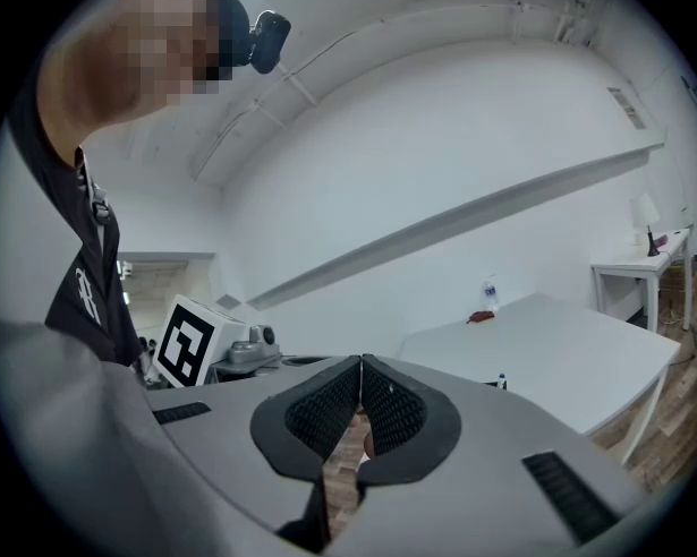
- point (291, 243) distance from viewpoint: 128 cm.
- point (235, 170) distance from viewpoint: 157 cm.
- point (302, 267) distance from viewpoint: 125 cm.
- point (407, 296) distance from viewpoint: 109 cm.
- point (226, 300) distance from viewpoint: 158 cm.
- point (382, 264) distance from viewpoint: 113 cm.
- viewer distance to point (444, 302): 100 cm.
